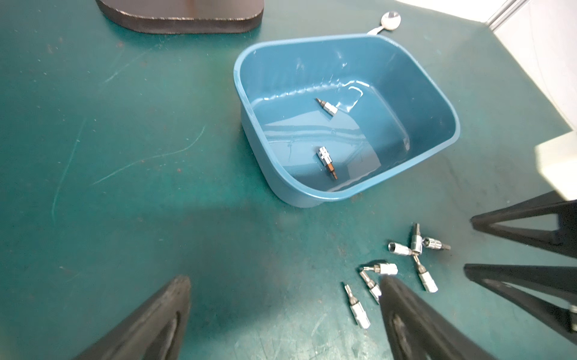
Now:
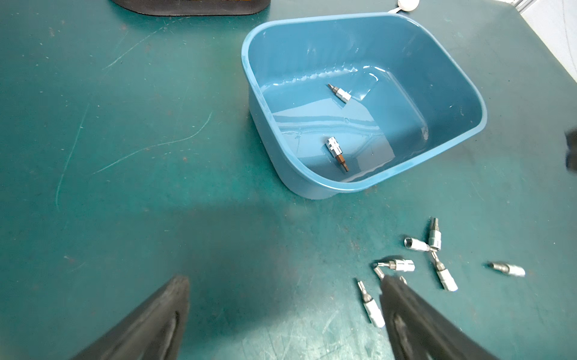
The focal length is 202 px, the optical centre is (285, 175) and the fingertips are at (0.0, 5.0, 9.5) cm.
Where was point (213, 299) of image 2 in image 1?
[206, 306]
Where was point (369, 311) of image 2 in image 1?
[355, 313]
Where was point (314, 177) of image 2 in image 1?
[302, 187]
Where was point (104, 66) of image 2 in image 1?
[101, 82]
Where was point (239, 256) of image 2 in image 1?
[232, 263]
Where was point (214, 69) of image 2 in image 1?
[207, 84]
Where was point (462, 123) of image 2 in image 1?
[440, 134]
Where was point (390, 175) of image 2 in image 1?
[373, 183]
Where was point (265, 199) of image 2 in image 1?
[256, 207]
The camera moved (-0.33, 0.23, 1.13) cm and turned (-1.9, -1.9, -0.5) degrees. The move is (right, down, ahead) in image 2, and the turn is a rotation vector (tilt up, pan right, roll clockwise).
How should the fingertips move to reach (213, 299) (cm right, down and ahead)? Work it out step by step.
Match in image 1: (206, 306)
Lens distortion: small
Corrected for the turn = (206, 306) rotated by (1.9, 1.9, 0.5) degrees = (214, 295)
Shift in y = 295 − 299 = -4 px, too small to triangulate
Depth by eye ≈ 15.1 cm
Right of the camera ≈ -5.4 cm
Down from the camera ≈ 8.7 cm
Offset = (right, down, depth) − fingertips = (-5.4, 8.7, 15.1) − (0.0, 5.0, 9.5) = (-5.4, 3.7, 5.6) cm
Between the fingers? no
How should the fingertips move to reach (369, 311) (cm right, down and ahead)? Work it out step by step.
Match in image 1: (355, 313)
Lens distortion: small
Corrected for the turn = (355, 313) rotated by (1.9, 1.9, 0.5) degrees = (360, 306)
Shift in x = 360 − 369 = -9 px, too small to triangulate
Depth by eye ≈ 17.2 cm
Right of the camera ≈ 7.1 cm
Down from the camera ≈ 10.9 cm
Offset = (right, down, depth) − fingertips = (7.1, 10.9, 17.2) − (0.0, 5.0, 9.5) = (7.1, 5.9, 7.7) cm
Between the fingers? no
